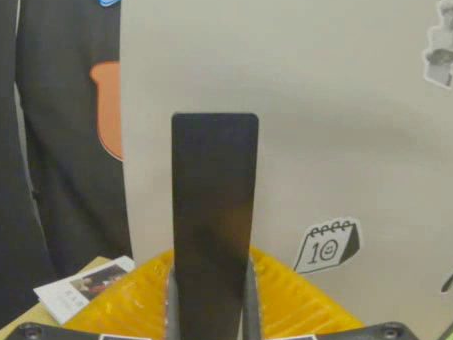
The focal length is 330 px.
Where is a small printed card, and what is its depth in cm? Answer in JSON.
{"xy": [83, 286], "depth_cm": 58.1}
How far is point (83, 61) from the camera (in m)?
0.825
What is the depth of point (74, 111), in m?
0.829
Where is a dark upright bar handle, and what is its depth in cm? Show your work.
Location: (214, 201)
Opposite edges: (173, 232), (251, 232)
Size in pixels = 251 - 173 = 78 px
True size ≈ 3.1 cm
Distance from the camera = focal length * true size / size in pixels = 330 * 3.1 / 78 = 13.1 cm
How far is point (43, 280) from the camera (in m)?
0.925
